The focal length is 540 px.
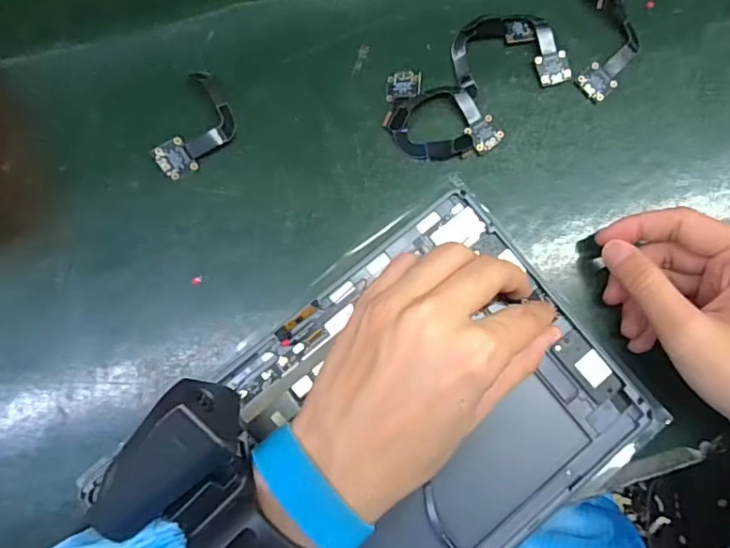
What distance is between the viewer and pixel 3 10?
1.164 ft

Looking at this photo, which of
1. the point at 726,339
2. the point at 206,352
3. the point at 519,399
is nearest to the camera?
the point at 726,339

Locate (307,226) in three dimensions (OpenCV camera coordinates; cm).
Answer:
(-3.2, -2.9, 32.7)

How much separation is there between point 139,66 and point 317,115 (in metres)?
0.11

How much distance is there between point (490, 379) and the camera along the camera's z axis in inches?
8.31

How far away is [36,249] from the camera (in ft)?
1.11

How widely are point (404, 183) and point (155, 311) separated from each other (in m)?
0.16

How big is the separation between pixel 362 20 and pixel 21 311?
0.876ft

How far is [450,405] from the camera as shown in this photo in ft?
0.69

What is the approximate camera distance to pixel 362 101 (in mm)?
336

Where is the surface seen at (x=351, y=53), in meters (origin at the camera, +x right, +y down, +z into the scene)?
(-0.006, -0.139, 0.339)

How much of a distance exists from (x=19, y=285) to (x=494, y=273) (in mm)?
275

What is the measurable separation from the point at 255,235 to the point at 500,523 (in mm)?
212

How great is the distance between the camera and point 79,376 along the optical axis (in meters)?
0.33

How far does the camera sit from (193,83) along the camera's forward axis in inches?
13.31

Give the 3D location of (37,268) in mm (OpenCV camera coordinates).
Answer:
(-188, -4, 335)

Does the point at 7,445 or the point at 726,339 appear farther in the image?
the point at 7,445

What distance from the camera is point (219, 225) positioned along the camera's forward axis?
13.06 inches

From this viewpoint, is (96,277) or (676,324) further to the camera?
(96,277)

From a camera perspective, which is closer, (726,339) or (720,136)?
(726,339)

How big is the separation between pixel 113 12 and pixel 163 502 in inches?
11.57

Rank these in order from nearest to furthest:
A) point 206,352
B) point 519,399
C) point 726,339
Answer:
point 726,339 → point 519,399 → point 206,352

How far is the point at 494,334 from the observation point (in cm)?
21.0
